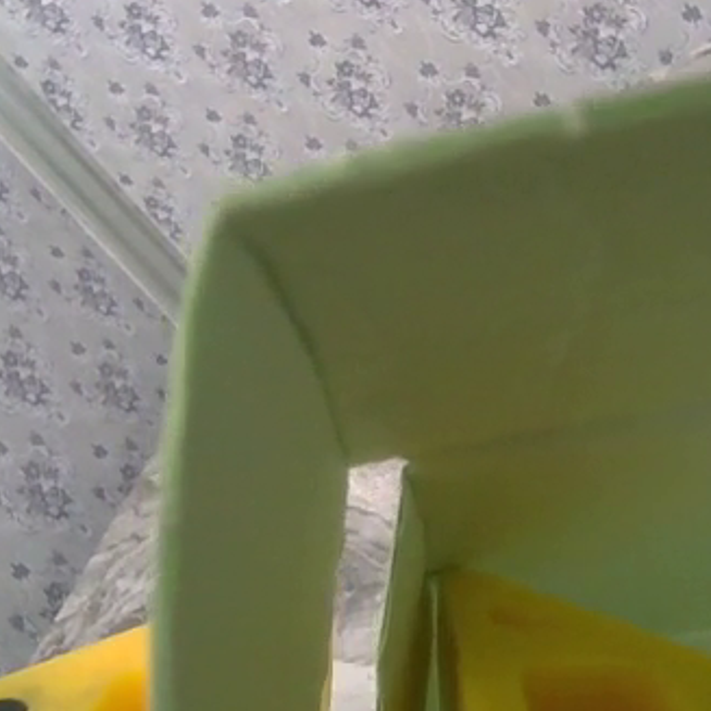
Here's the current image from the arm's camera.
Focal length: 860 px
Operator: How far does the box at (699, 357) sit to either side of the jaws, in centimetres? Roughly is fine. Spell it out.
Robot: Right three centimetres.
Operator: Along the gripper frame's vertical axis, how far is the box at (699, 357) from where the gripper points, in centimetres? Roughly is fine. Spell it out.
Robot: Up three centimetres.
